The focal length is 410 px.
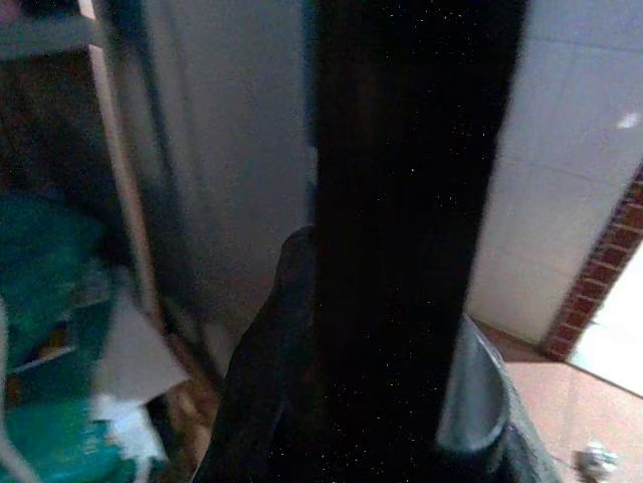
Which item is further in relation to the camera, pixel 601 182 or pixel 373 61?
pixel 601 182

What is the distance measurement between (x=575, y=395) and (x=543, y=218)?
1.481 ft

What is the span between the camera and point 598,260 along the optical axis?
2.866 feet

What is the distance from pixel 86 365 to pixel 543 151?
2.850 ft

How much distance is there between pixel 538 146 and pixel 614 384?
25.80 inches

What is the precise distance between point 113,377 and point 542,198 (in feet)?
2.818

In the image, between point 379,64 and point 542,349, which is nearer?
point 379,64

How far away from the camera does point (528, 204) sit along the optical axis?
90.6 cm

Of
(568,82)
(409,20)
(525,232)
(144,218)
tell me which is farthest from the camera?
(525,232)

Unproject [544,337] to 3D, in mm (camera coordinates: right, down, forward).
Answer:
(569, 248, 1061)

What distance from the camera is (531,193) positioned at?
35.10 inches

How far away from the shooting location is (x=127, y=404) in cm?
46.5

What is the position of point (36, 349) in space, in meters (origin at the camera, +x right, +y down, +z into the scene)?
(-0.324, 0.122, 0.464)

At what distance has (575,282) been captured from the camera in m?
0.931

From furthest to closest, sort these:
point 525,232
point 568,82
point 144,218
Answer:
1. point 525,232
2. point 568,82
3. point 144,218

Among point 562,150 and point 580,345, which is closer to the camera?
point 562,150

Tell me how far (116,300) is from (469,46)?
0.585 meters

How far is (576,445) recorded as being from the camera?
2.952ft

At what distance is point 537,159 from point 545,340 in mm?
492

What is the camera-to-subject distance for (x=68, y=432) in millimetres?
420

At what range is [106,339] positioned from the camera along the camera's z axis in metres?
0.508

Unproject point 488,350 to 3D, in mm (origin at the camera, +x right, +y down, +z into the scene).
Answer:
(28, 19, 70)

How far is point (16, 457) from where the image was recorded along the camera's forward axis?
38.6 cm
